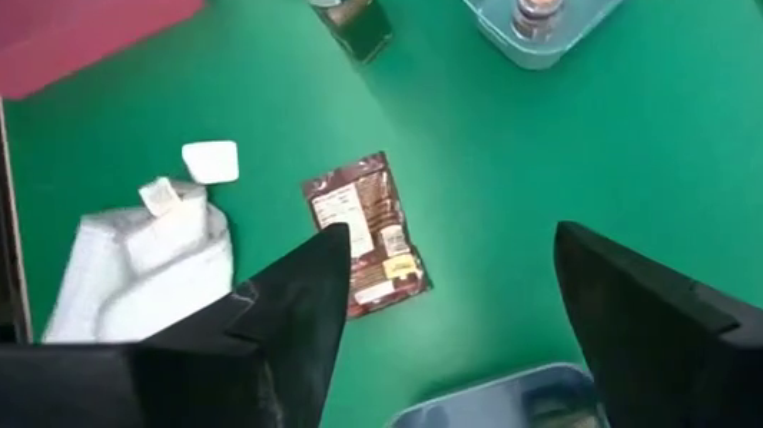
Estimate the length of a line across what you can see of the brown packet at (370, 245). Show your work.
Physical span ≈ 12.4 cm
Edges: (342, 168), (392, 304)
Span in pixels = √((392 − 342)² + (304 − 168)²) = 145 px
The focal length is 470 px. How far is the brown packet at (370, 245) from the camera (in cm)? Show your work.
Distance from the camera = focal length × physical span ÷ span in pixels = 470 × 12.4 ÷ 145 = 40.2 cm
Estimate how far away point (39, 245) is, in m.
0.440
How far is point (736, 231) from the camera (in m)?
0.352
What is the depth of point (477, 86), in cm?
40.5
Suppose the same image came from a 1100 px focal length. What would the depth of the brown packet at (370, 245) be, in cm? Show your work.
Distance from the camera = focal length × physical span ÷ span in pixels = 1100 × 12.4 ÷ 145 = 94.1 cm
